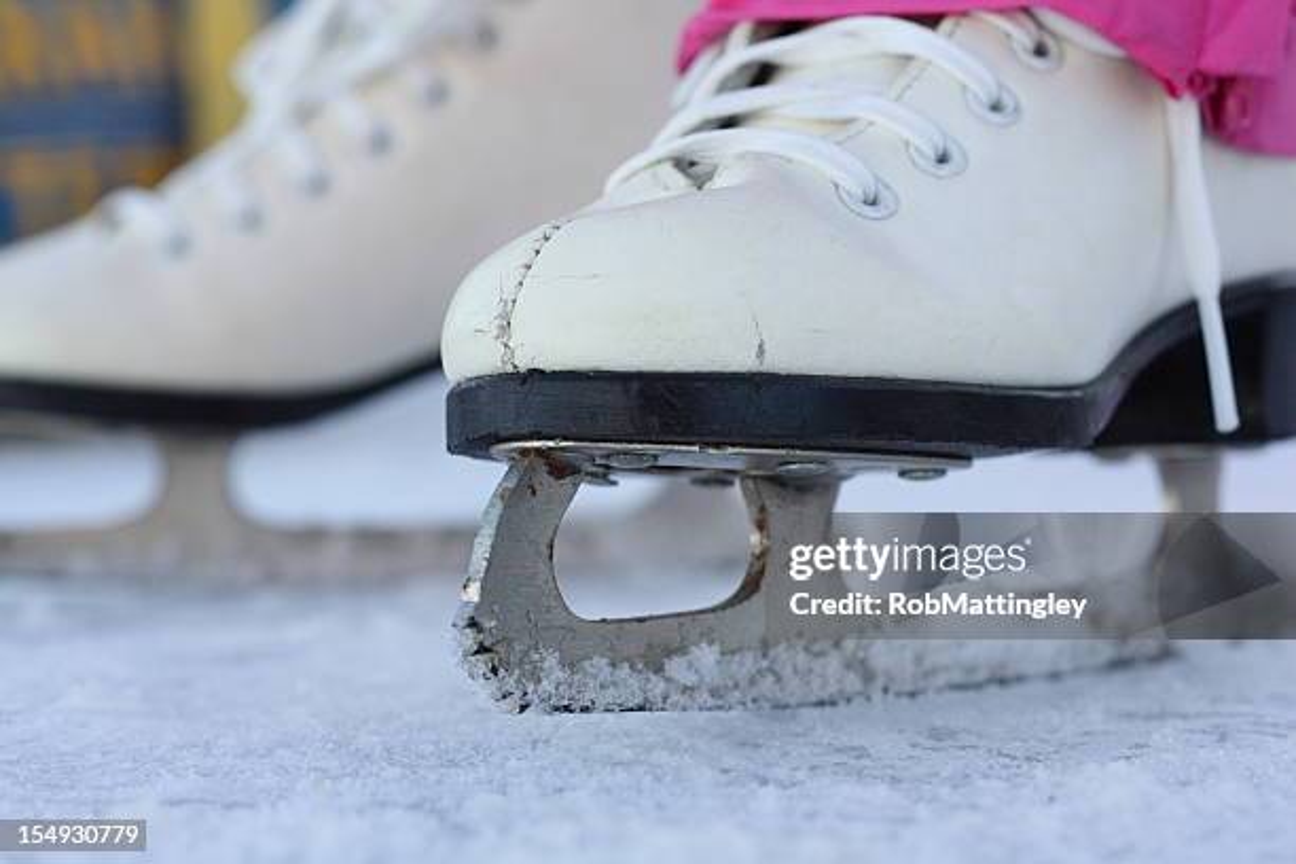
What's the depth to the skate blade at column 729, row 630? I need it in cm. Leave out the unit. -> 69.5
